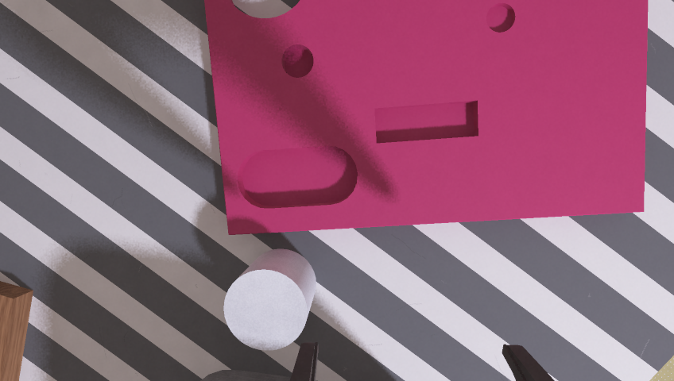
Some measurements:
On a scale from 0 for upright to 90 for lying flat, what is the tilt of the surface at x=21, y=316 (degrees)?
0
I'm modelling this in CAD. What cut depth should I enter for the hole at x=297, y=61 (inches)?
0.3
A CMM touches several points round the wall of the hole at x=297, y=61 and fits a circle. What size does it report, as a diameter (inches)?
0.6
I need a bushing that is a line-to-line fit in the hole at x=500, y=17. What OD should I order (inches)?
0.5
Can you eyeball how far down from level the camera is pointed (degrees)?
83
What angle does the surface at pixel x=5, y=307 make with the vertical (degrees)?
90
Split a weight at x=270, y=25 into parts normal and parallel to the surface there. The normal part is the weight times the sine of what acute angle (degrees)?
90
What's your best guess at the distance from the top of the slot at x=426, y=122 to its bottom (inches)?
0.3
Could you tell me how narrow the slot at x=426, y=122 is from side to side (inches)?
0.7
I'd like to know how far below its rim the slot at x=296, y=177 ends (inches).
0.3
